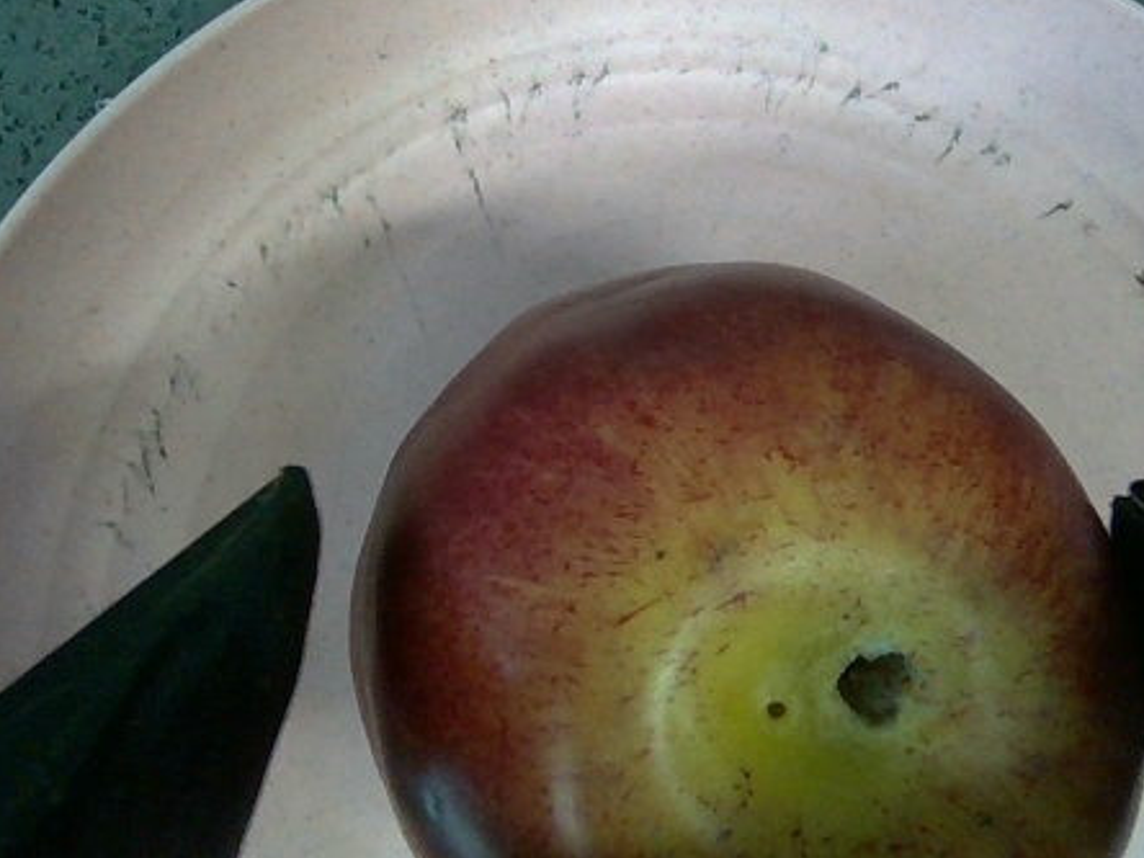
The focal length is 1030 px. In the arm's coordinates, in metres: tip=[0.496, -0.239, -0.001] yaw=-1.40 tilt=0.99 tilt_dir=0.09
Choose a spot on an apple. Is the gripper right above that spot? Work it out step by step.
Apple: pixel (735, 604)
Going straight down, the gripper lands at: (701, 512)
Gap right in the picture ≈ -0.002 m
Gap up in the picture ≈ -0.013 m
Picture right, in the arm's axes = (cos(yaw), sin(yaw)) = (cos(-1.40), sin(-1.40)) = (0.170, -0.985)
Picture up, in the arm's axes = (-sin(yaw), cos(yaw)) = (0.985, 0.170)
Move = gap right × picture right + gap up × picture up = -0.002 × (0.170, -0.985) + (-0.013) × (0.985, 0.170) = (-0.013, 0.000) m
New position = tip + move = (0.496, -0.239) + (-0.013, 0.000) = (0.483, -0.239) m
Distance to move = √((-0.013)² + 0.000²) = 0.013 m
Lined up (within 0.02 m)? 0.013 < 0.02, so yes
